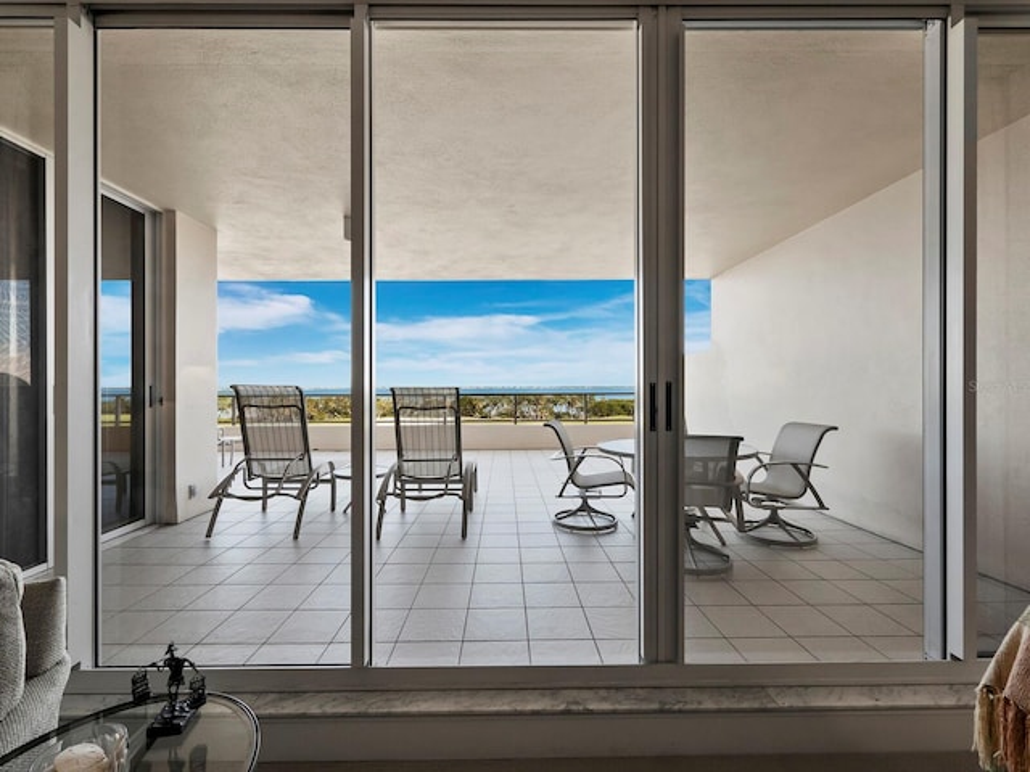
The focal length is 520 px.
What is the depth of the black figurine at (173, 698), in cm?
131.7
